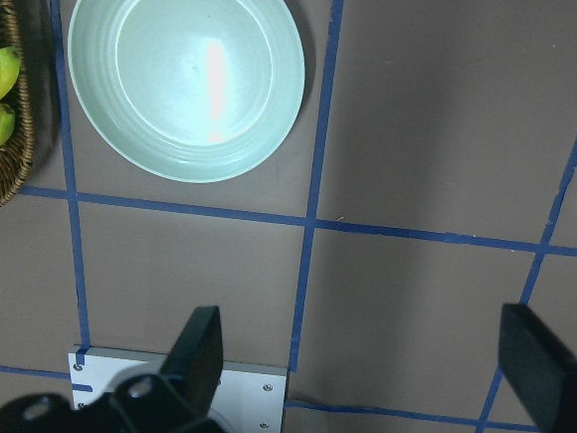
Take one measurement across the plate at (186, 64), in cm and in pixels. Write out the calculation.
Actual span ≈ 19.6 cm
Opposite edges: (71, 73), (303, 73)
Span in the image = 303 - 71 = 232 px
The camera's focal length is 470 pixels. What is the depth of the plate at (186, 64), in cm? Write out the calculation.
Depth = focal length × actual span / span in the image = 470 × 19.6 / 232 = 39.7 cm
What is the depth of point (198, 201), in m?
0.46
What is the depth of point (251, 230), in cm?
47.0
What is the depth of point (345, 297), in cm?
49.9
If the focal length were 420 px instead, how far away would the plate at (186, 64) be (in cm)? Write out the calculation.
Depth = focal length × actual span / span in the image = 420 × 19.6 / 232 = 35.5 cm
